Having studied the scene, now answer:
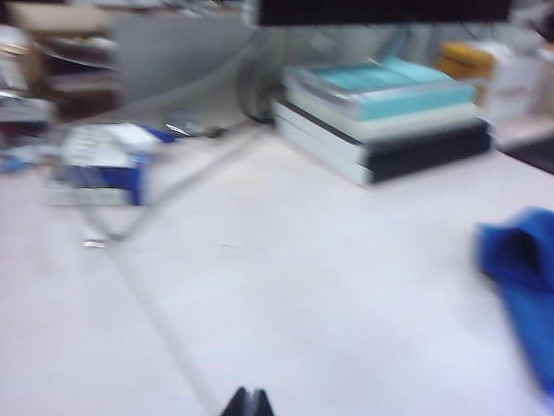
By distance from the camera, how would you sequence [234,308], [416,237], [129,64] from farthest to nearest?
[129,64], [416,237], [234,308]

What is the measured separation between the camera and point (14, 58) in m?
0.626

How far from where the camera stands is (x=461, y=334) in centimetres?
36.5

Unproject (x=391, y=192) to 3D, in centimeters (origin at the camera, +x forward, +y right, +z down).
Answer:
(57.6, 15.2, -2.1)

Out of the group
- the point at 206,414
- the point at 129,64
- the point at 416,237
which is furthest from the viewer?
the point at 129,64

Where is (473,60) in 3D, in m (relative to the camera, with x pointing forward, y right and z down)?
(0.754, 0.337, -0.253)

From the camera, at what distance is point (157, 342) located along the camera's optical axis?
1.099ft

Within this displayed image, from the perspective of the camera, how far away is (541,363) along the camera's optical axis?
33.0 centimetres

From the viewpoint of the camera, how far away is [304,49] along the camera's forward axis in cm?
75.6

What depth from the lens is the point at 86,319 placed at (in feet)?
1.152

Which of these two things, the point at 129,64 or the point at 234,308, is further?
the point at 129,64

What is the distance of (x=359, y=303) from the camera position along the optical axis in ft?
1.276

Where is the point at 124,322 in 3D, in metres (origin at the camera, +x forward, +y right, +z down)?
(0.351, -0.120, 0.090)

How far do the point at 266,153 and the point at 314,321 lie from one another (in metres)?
0.341

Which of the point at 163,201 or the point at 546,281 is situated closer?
the point at 546,281

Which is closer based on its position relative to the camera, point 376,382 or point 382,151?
point 376,382

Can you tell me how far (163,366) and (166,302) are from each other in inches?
2.65

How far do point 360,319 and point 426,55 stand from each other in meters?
0.681

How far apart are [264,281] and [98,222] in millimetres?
193

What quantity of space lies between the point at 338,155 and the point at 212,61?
0.802ft

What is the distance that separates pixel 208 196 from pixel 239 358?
0.808ft

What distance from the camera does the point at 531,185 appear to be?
629 mm

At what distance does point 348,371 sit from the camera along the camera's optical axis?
0.323 metres
